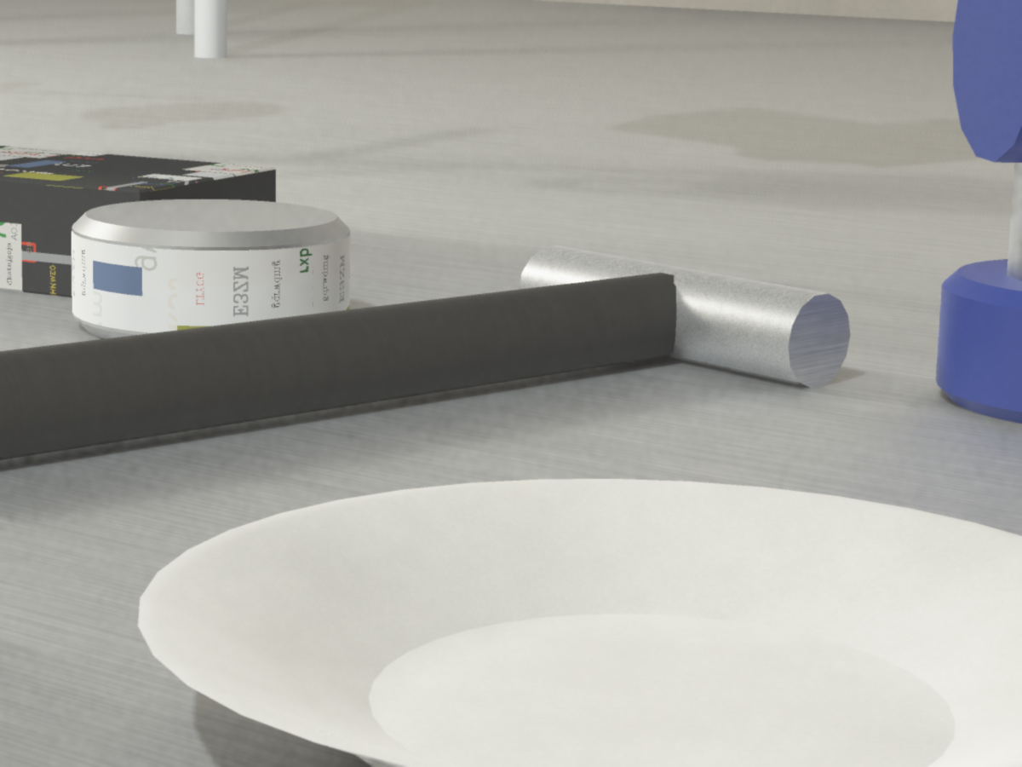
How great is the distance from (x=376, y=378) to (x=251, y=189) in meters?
0.230

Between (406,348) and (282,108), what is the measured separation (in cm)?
93.4

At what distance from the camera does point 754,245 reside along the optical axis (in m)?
0.926

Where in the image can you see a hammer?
[416, 350]

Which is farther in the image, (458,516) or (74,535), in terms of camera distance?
(74,535)

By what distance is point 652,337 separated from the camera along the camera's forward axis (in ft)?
2.166

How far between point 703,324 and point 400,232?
300 millimetres

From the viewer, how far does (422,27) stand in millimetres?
2639

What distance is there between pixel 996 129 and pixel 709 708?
28.4cm

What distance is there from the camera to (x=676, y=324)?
66.5 cm

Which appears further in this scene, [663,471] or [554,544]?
[663,471]

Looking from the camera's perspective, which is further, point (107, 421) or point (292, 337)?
point (292, 337)

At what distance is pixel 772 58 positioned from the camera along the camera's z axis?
2.227 m

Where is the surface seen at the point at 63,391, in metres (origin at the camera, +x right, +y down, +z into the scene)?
(-0.103, 0.002, 0.529)

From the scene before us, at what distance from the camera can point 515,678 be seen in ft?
1.244

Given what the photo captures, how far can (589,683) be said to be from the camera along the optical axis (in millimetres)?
378

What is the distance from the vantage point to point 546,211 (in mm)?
1016

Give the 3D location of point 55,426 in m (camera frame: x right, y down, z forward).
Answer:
(-0.105, 0.010, 0.529)
